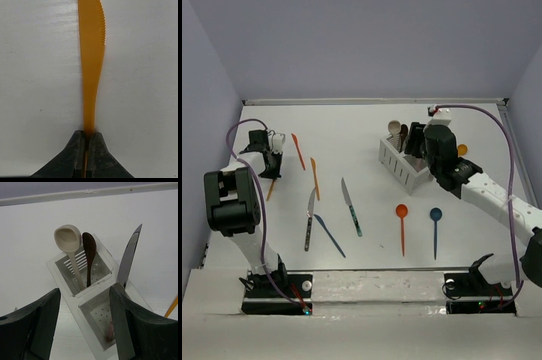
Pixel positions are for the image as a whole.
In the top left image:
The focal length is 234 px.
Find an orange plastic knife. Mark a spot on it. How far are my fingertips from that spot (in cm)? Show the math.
Where the fingertips would meet: pixel (89, 133), depth ≈ 14.9 cm
Orange plastic knife: pixel (91, 51), depth ≈ 13.0 cm
Forward = object depth − fingertip depth = 13.0 − 14.9 = -1.9 cm
Right of the fingertips ≈ 0.2 cm
Down from the fingertips ≈ -4.8 cm
Total distance = √(forward² + right² + down²) = √((-1.9)² + 0.2² + (-4.8)²) = 5.2 cm
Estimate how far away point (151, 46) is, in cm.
12.6
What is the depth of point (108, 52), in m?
0.130
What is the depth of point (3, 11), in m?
0.127
